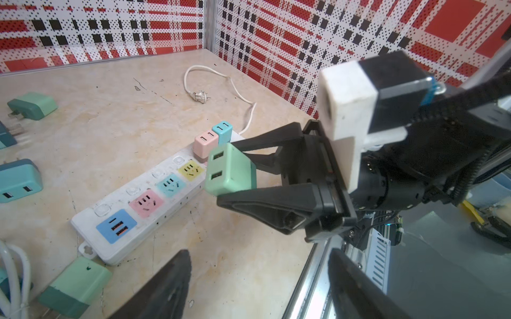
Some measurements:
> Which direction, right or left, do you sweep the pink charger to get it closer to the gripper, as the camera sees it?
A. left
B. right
B
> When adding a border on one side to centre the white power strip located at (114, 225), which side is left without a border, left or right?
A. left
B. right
B
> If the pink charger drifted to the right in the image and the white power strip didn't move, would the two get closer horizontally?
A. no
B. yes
A
